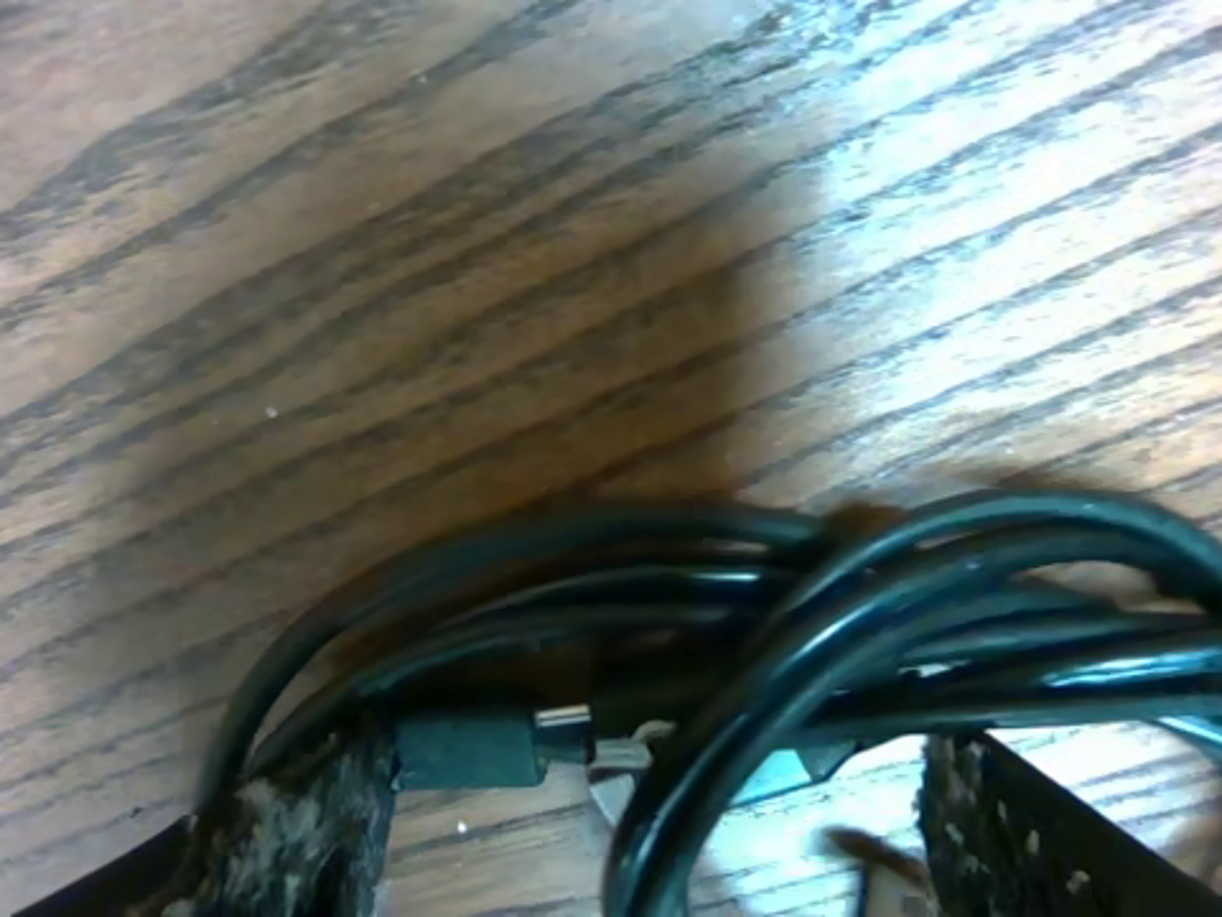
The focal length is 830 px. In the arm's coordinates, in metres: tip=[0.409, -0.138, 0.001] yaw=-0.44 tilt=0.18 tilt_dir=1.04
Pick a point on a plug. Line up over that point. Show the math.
Plug: at (515, 747)
Where the gripper would land: (656, 750)
Gap right in the picture ≈ -0.017 m
Gap up in the picture ≈ -0.001 m
Picture right, in the arm's axes = (cos(yaw), sin(yaw)) = (cos(-0.44), sin(-0.44)) = (0.905, -0.426)
Picture up, in the arm's axes = (-sin(yaw), cos(yaw)) = (0.426, 0.905)
Move = gap right × picture right + gap up × picture up = -0.017 × (0.905, -0.426) + (-0.001) × (0.426, 0.905) = (-0.016, 0.006) m
Target = tip + move = (0.409, -0.138) + (-0.016, 0.006) = (0.393, -0.132) m
Distance to move = √((-0.016)² + 0.006²) = 0.017 m
Lined up to begin with (within 0.02 m)? 0.017 < 0.02, so yes
